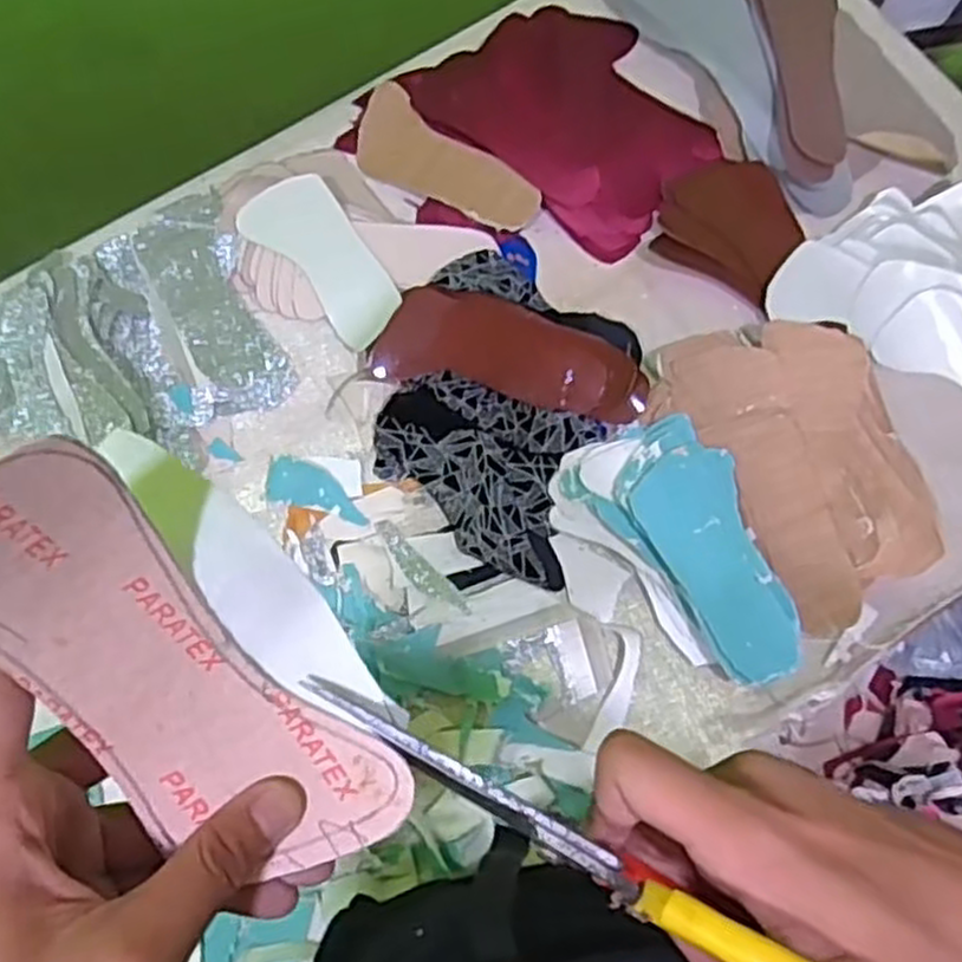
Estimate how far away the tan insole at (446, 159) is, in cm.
73.3
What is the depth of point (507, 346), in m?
0.65
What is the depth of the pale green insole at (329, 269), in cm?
69.8
